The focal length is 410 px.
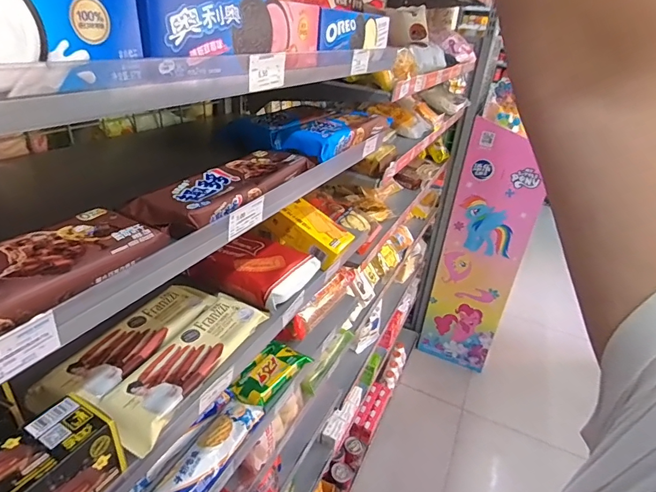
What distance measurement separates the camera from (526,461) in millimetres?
1630

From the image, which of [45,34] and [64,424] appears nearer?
[45,34]

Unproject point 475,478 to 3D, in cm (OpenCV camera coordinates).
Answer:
(58.9, 92.7, 163.4)

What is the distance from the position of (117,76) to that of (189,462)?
0.417 metres

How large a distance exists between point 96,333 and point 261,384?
0.778 ft

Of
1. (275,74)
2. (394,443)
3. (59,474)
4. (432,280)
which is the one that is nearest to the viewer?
(59,474)

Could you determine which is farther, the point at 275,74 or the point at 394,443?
the point at 394,443

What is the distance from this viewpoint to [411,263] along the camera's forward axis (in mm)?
1534

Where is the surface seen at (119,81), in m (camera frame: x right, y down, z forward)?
(-0.116, -0.092, 0.229)

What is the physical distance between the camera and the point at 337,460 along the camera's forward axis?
1.248 m

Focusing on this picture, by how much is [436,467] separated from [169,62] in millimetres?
1772

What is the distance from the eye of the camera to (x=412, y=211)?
1515 millimetres

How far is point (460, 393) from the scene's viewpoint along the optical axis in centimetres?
177.4

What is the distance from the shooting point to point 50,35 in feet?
0.632

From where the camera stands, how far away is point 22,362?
22.2cm

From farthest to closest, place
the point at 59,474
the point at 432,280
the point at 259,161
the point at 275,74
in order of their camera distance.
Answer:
the point at 432,280, the point at 259,161, the point at 275,74, the point at 59,474

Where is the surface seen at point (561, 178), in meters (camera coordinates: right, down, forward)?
(0.139, -0.040, 0.244)

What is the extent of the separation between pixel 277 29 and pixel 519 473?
1.853 m

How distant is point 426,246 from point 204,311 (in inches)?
53.37

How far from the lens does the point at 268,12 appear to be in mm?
329

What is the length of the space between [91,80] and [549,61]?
254 millimetres

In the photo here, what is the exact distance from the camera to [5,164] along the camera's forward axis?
469 mm

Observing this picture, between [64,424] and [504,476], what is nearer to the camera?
[64,424]
